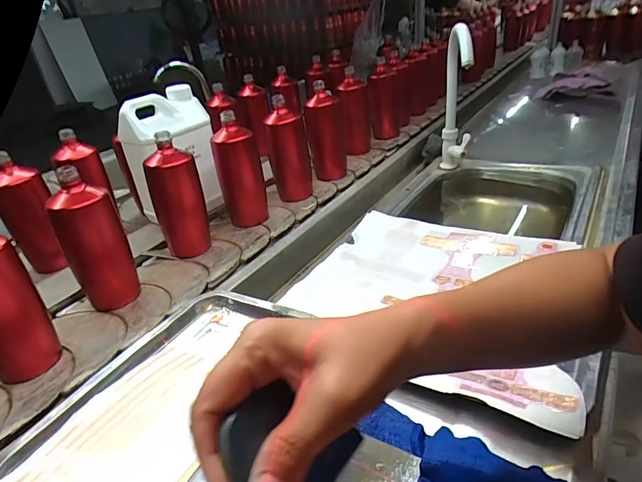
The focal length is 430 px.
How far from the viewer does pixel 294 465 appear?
0.600 ft

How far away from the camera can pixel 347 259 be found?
2.276 feet

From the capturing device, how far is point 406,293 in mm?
610

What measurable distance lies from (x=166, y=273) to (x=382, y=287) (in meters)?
0.356

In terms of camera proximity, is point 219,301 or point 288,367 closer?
point 288,367

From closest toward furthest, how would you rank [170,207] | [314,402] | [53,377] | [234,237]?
[314,402]
[53,377]
[170,207]
[234,237]

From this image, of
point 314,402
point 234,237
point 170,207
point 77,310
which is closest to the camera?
point 314,402

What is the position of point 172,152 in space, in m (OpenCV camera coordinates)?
(-0.241, -0.144, 0.697)

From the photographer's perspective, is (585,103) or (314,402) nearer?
(314,402)

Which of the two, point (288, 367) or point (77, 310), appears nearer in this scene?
point (288, 367)

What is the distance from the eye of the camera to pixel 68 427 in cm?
41.2

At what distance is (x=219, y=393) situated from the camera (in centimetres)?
19.5

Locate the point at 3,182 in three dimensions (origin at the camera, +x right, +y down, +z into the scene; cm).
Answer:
(-52.8, -9.8, 71.2)

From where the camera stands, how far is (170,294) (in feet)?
2.156

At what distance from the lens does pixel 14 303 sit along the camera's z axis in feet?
1.671

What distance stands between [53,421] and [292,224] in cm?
48.8

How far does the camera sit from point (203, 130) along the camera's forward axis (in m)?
0.808

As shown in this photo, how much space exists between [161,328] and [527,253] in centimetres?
50.8

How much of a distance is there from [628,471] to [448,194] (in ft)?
2.112

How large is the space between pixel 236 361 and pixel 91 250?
50.8 cm

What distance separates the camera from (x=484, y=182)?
3.350ft

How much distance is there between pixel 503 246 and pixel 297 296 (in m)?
0.310

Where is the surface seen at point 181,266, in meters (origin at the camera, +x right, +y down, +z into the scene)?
(-0.236, 0.043, 0.726)
